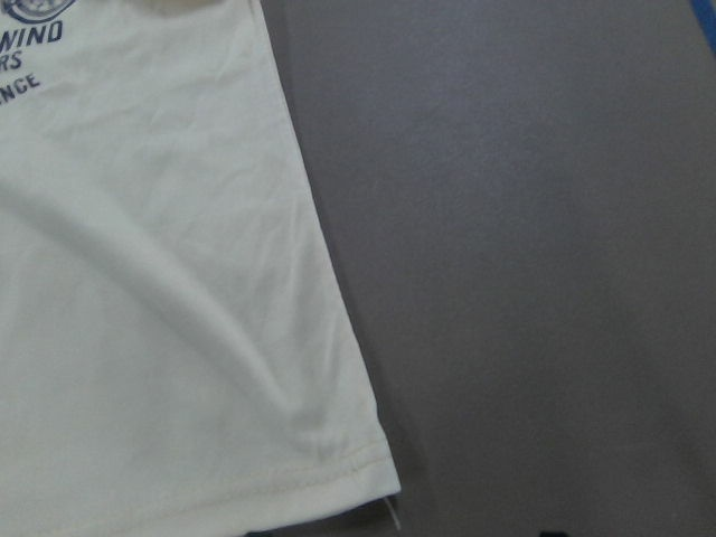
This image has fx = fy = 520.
Input: What's the depth to point (204, 163)?
(a) 645 millimeters (b) 250 millimeters (c) 156 millimeters (d) 402 millimeters
Output: b
Input: Can you tell how far point (453, 374) is from the camera?
(a) 51 millimeters (b) 205 millimeters (c) 103 millimeters
Output: b
Input: What's farther from the viewpoint: point (137, 495) or point (110, 60)?
(a) point (110, 60) (b) point (137, 495)
Output: a
Input: Say the depth of point (492, 496).
(a) 188 millimeters (b) 283 millimeters
Output: a
Input: Please report the distance between the lens and point (228, 152).
(a) 166 millimeters (b) 251 millimeters
Output: b
Input: At what distance from the camera does point (587, 147) appear?
(a) 141 millimeters (b) 50 millimeters (c) 236 millimeters (d) 84 millimeters
Output: c
